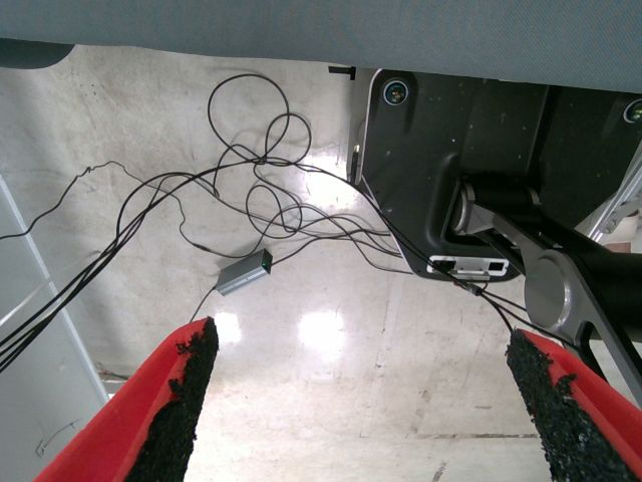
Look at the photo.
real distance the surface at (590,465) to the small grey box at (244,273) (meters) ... 1.312
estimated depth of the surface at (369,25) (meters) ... 0.189
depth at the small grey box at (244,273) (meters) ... 1.337
